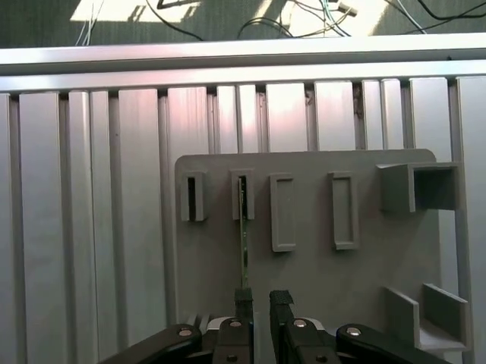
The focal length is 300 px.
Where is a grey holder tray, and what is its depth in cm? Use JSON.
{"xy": [343, 223], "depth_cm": 22.5}
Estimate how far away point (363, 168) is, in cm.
23.5
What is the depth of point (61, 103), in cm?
24.5
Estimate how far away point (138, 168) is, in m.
0.24
